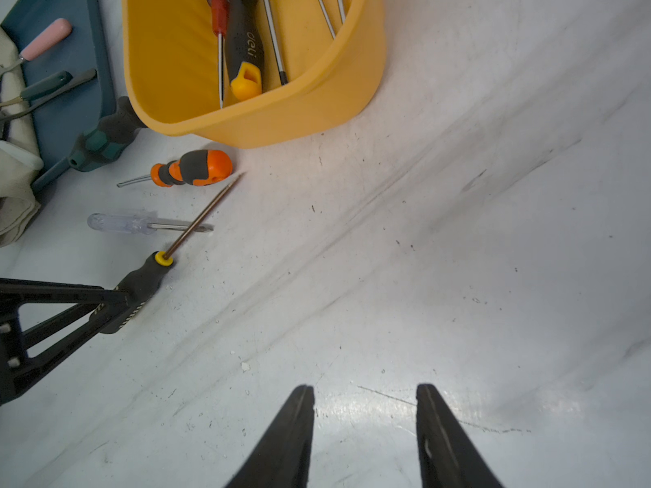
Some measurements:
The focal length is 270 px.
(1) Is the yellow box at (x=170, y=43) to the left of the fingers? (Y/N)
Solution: Y
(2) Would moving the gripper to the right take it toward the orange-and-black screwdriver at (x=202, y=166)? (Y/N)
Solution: N
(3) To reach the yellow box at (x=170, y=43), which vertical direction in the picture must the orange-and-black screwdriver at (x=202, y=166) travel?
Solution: Up
